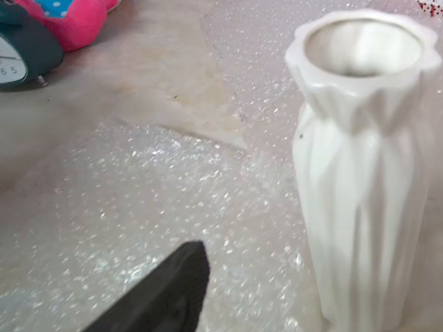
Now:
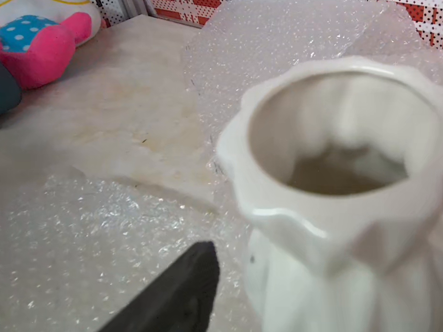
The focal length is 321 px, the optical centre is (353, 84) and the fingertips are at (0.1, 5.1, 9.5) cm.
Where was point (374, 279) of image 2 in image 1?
[379, 137]
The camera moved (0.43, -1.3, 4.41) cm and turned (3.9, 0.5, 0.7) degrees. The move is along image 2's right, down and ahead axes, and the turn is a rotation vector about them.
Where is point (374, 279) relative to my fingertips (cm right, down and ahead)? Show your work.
Match in image 1: (379, 137)
Lens distortion: small
Corrected for the turn = (379, 137) rotated by (-3.9, -0.5, -0.7) degrees = (377, 159)
Disparity in y = 159 - 279 = -120 px
Pixels from centre = 159 - 84 = 75 px
Depth = (focal length * move down - pixels from centre * move ahead) / disparity = (321 * (-1.3) - 75 * 4.41) / (-120) = (-417.3 - 330.75) / (-120) = -748.05 / (-120) = 6.2 cm
Right of the camera: about 0.4 cm
Down from the camera: about 3.5 cm
From the fingertips = (right, down, depth) - fingertips = (0.4, 3.5, 6.2) - (0.1, 5.1, 9.5) = (0.3, -1.6, -3.3) cm
Between the fingers? no
